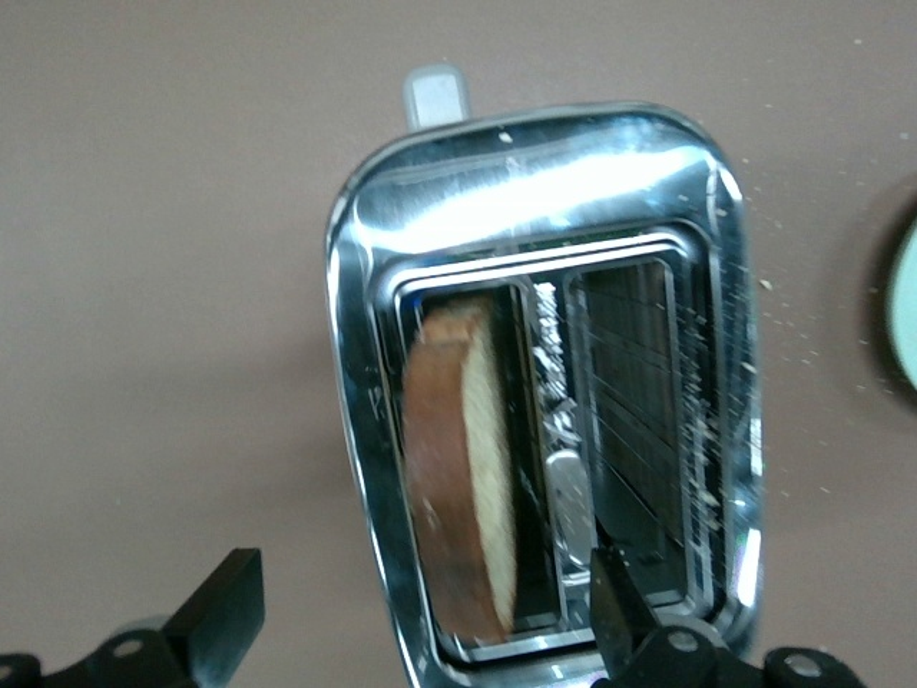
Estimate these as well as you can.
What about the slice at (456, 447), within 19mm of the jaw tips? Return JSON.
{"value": false}

